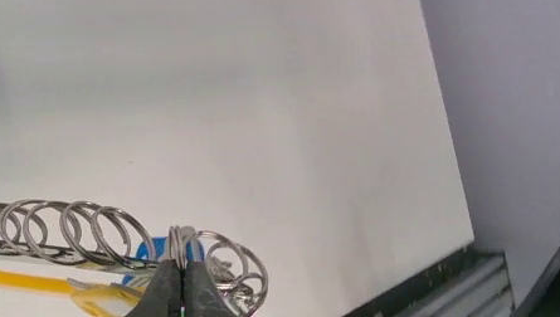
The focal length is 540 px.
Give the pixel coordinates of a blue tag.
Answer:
[149, 248]

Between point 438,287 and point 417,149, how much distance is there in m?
0.168

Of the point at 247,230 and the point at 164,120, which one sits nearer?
the point at 164,120

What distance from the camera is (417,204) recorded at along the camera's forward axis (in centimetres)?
65.9

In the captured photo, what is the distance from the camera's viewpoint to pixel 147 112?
1.308ft

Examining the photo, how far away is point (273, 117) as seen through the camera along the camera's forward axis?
501 millimetres

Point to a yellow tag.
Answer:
(56, 286)

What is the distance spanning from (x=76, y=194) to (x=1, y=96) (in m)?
0.077

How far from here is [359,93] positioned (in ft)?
1.998

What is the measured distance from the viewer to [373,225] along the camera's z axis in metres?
0.586

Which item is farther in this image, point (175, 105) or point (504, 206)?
point (504, 206)

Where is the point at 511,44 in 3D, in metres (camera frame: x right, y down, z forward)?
(0.282, -0.139, 0.745)

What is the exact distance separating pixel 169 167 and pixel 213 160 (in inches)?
1.79

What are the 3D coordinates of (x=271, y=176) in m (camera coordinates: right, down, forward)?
(-0.009, 0.017, 0.484)

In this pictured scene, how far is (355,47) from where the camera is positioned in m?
0.623

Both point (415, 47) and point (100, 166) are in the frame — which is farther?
point (415, 47)

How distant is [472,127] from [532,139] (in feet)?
0.244

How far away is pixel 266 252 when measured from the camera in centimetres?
46.2

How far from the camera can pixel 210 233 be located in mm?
403
